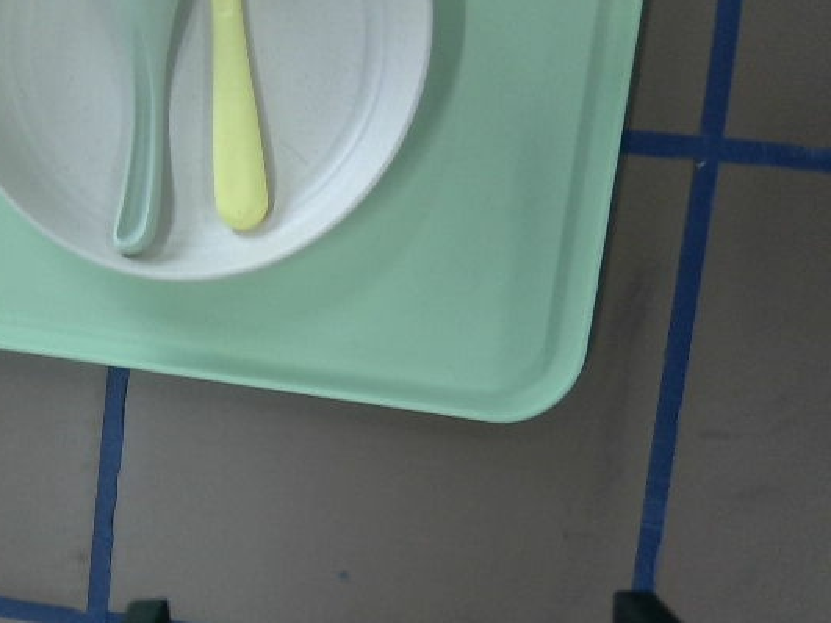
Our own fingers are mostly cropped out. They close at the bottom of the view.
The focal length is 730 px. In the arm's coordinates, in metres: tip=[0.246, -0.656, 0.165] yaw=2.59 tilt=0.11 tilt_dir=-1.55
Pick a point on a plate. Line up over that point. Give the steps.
Plate: pixel (33, 54)
Going straight down, the gripper lands at: (386, 477)
Offset right in the picture ≈ -0.145 m
Offset up in the picture ≈ 0.187 m
Picture right, in the arm's axes = (cos(yaw), sin(yaw)) = (cos(2.59), sin(2.59)) = (-0.852, 0.524)
Picture up, in the arm's axes = (-sin(yaw), cos(yaw)) = (-0.524, -0.852)
Move = offset right × picture right + offset up × picture up = -0.145 × (-0.852, 0.524) + 0.187 × (-0.524, -0.852) = (0.026, -0.235) m
New position = tip + move = (0.246, -0.656) + (0.026, -0.235) = (0.272, -0.891) m
Distance to move = √(0.026² + (-0.235)²) = 0.236 m
Lined up to begin with (within 0.02 m)? 0.236 ≥ 0.02, so no
